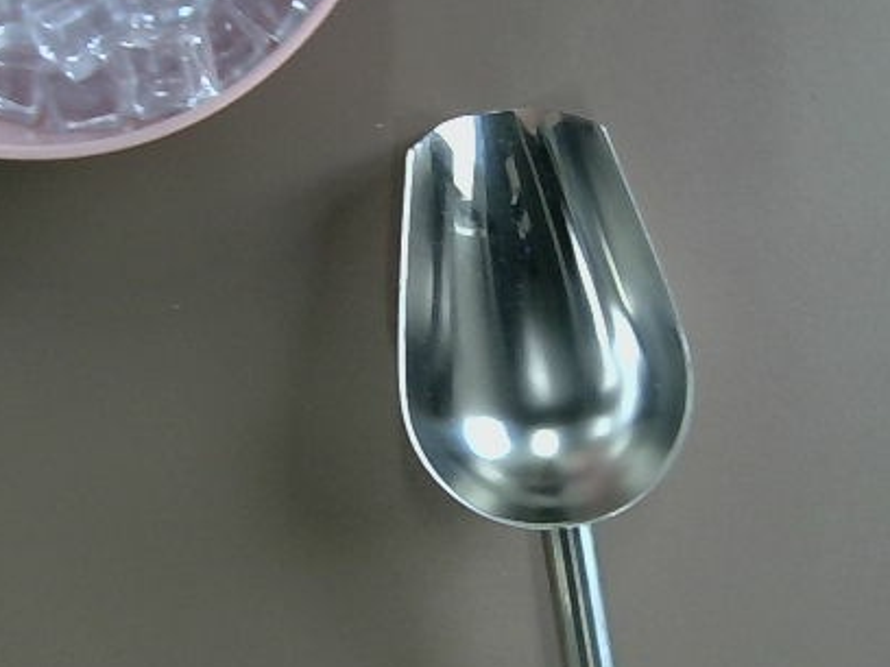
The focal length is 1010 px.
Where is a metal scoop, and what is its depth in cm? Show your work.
Pixel: (544, 345)
Endpoints: (419, 457), (672, 457)
Span in the image = 672 - 419 = 253 px
Real span ~ 8.5 cm
Depth = focal length * real span / span in the image = 1010 * 8.5 / 253 = 33.9 cm
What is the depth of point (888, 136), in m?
0.38
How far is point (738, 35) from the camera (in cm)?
37.1
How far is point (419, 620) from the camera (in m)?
0.38
